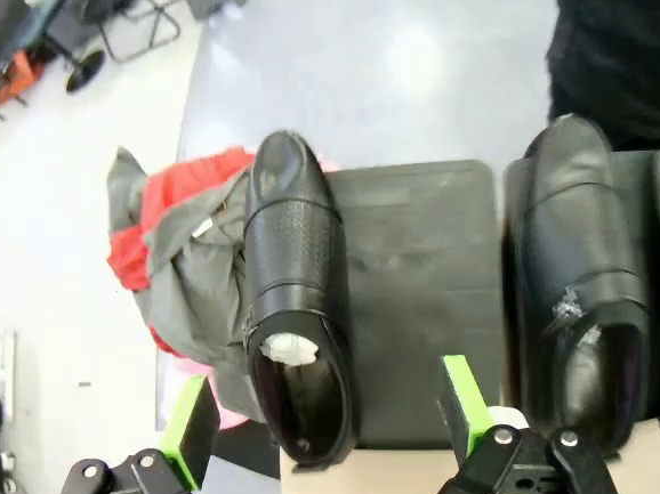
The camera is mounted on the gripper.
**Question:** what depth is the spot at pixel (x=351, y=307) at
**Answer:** It's about 36 centimetres away.

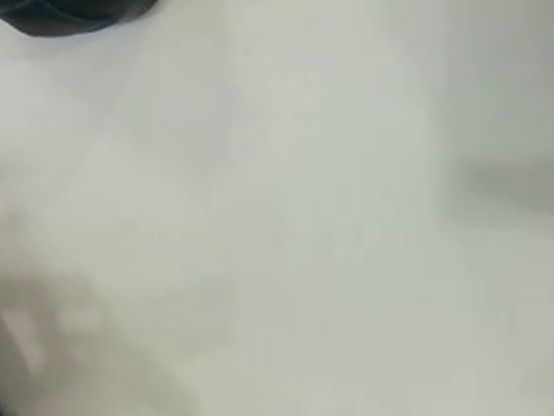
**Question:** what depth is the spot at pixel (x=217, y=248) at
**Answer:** It's about 35 centimetres away.

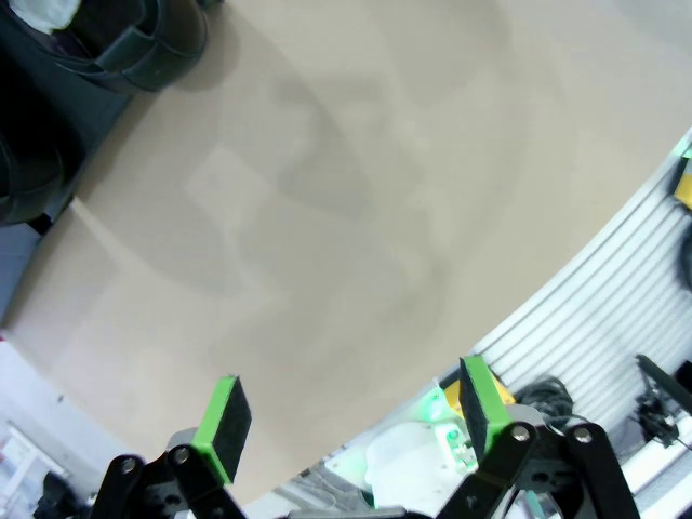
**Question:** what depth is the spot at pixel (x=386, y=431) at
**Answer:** It's about 57 centimetres away.

